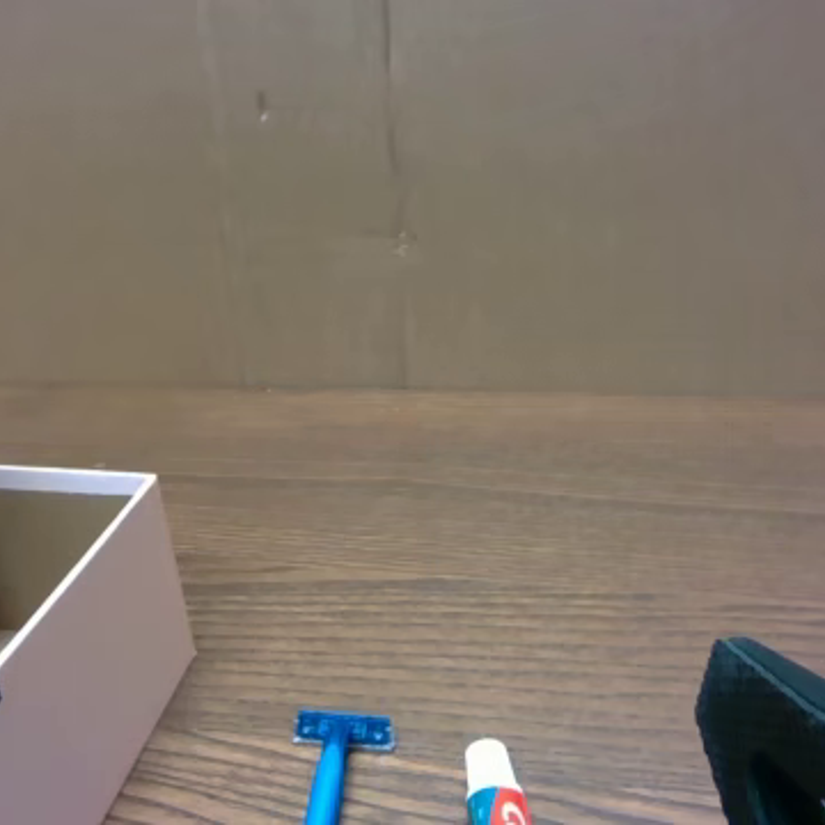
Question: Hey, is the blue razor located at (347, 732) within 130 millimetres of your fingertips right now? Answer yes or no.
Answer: no

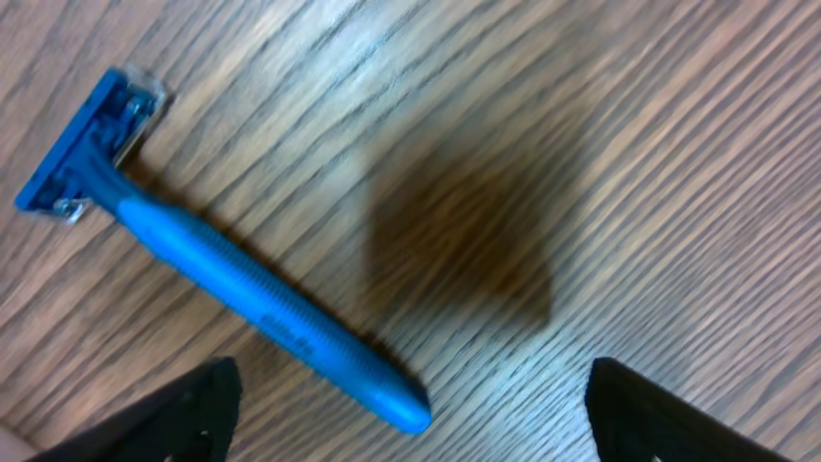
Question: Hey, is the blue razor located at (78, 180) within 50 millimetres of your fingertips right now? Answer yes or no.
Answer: no

